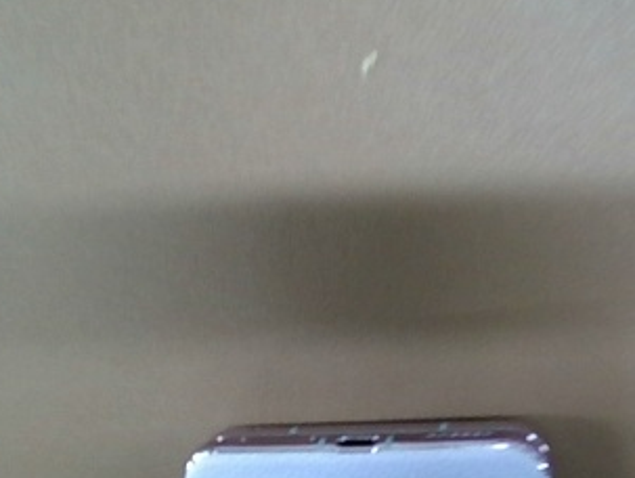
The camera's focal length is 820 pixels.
* **camera depth of the surface at (537, 74):** 15 cm
* **measured depth of the surface at (221, 175):** 17 cm
* **the surface at (265, 196) observed depth:** 16 cm
* **direct distance the surface at (185, 430)–the surface at (231, 28):** 8 cm
* **the surface at (338, 87) depth value:** 16 cm
* **the surface at (231, 28) camera range:** 16 cm
